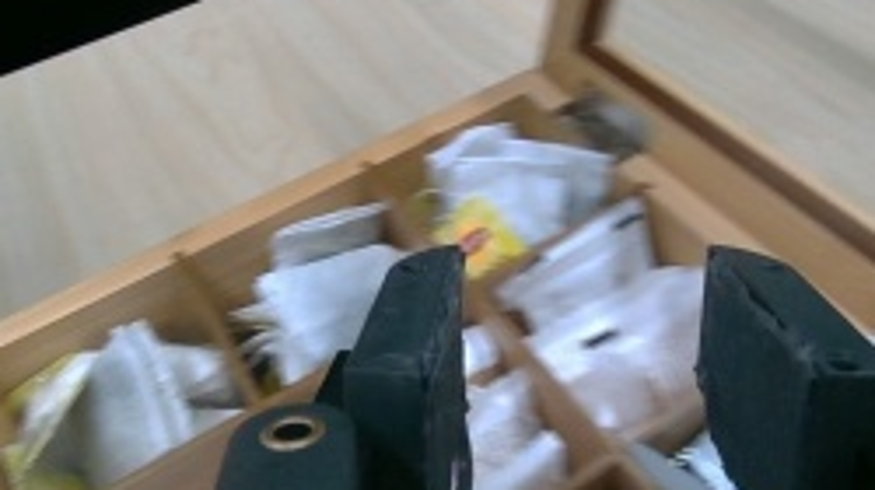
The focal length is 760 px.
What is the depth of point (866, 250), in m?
0.210
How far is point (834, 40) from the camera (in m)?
0.427
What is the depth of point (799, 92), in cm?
39.8
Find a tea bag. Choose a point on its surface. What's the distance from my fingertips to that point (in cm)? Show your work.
Where the fingertips would meet: at (576, 313), depth: about 11.2 cm
Tea bag: at (603, 257), depth: about 24.5 cm
Ahead = object depth - fingertip depth = 24.5 - 11.2 = 13.3 cm
Right of the fingertips: about 2.0 cm
Down from the fingertips: about -0.8 cm
Straight-line distance = sqrt(ahead^2 + right^2 + down^2) = sqrt(13.3^2 + 2.0^2 + (-0.8)^2) = 13.5 cm
